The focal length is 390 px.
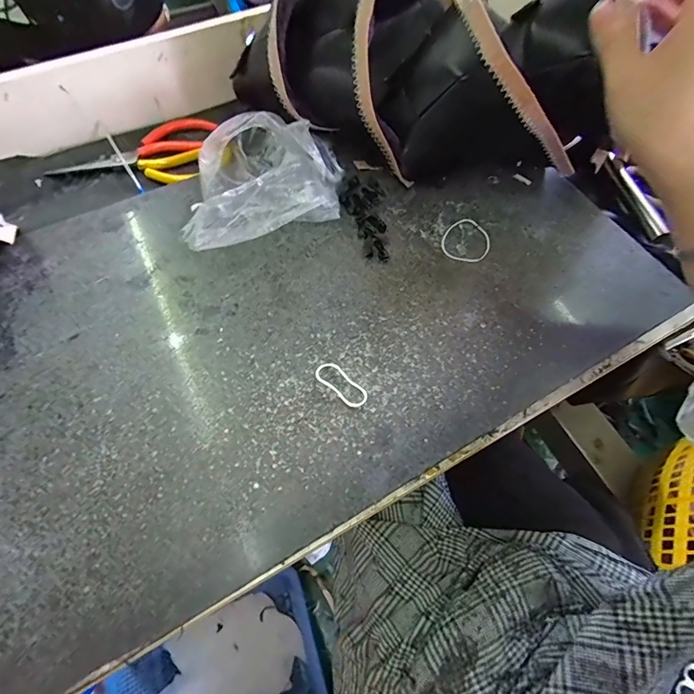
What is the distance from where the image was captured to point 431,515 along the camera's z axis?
449 millimetres

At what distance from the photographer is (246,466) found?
30.9 centimetres

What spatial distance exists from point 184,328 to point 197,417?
0.09 meters

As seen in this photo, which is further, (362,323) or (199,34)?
(199,34)

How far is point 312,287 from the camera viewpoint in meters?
0.39

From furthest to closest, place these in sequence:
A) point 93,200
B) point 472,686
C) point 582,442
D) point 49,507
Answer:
point 582,442
point 93,200
point 472,686
point 49,507

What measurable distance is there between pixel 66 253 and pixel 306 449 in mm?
320

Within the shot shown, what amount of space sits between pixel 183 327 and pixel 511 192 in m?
0.39

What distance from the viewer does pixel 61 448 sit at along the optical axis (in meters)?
0.31

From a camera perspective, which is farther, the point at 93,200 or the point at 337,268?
the point at 93,200

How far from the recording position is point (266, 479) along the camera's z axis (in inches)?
12.04

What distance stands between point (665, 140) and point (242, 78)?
1.403 ft

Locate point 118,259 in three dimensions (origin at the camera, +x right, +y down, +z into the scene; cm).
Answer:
(-23.0, -8.8, 39.4)

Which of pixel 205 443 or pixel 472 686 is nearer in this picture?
pixel 205 443

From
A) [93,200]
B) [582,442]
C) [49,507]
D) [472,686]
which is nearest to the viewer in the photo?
[49,507]

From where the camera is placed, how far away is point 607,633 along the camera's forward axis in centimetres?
31.1

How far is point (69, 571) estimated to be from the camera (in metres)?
0.28

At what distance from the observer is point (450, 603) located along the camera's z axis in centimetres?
38.8

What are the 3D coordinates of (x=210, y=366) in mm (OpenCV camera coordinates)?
(-121, 17, 347)

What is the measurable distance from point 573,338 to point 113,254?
1.517ft

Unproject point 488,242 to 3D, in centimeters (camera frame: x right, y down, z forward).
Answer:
(15.1, -11.2, 41.9)

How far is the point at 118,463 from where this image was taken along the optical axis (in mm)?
308

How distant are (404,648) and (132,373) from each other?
0.36 m
